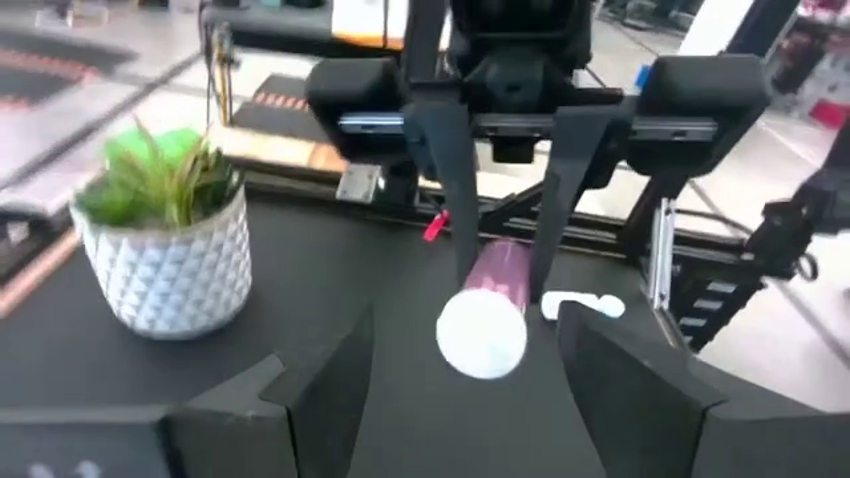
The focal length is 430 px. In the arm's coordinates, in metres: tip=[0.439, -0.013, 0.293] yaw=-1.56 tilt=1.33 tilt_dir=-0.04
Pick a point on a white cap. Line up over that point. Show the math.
White cap: pixel (482, 332)
Going straight down, the gripper lands at: (453, 363)
Gap right in the picture ≈ 0.006 m
Gap up in the picture ≈ 0.005 m
Picture right, in the arm's axes = (cos(yaw), sin(yaw)) = (cos(-1.56), sin(-1.56)) = (0.011, -1.000)
Picture up, in the arm's axes = (-sin(yaw), cos(yaw)) = (1.000, 0.011)
Move = gap right · picture right + gap up · picture up = 0.006 · (0.011, -1.000) + 0.005 · (1.000, 0.011) = (0.005, -0.006) m
Target = tip + move = (0.439, -0.013) + (0.005, -0.006) = (0.444, -0.019) m
Length of the move = √(0.005² + (-0.006)²) = 0.008 m
Lined up already (within 0.02 m)? 0.008 < 0.02, so yes
